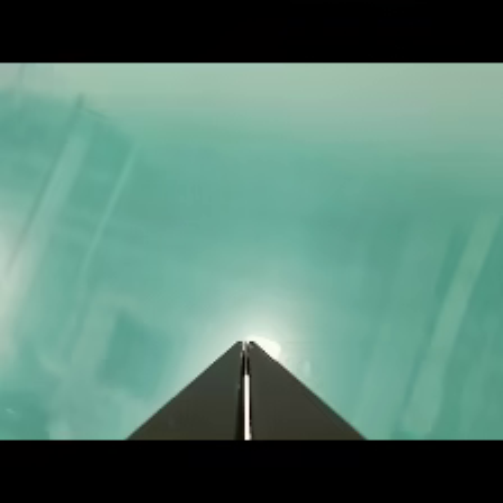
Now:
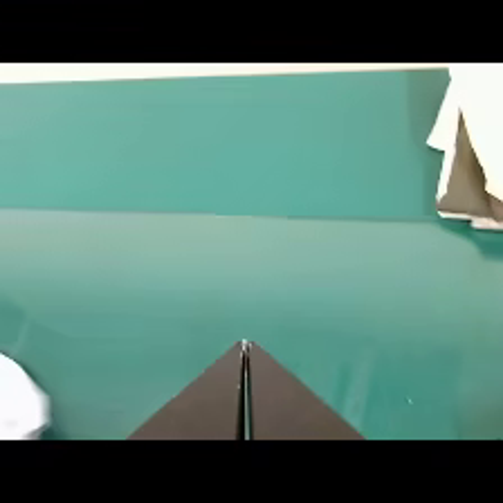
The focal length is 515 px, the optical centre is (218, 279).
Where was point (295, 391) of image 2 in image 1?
on the gripper
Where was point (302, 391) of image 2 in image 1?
on the gripper
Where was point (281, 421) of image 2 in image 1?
on the gripper
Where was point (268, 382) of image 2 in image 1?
on the gripper
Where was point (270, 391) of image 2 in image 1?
on the gripper
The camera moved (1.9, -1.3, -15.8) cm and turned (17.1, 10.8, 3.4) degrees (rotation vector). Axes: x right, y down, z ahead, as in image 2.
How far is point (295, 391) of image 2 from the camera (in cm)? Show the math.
Same point in image 1: it moves with the camera, so can't triangulate
Estimated depth ≈ 13.2 cm
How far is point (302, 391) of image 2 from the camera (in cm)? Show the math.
Same point in image 1: it moves with the camera, so can't triangulate
Estimated depth ≈ 12.8 cm
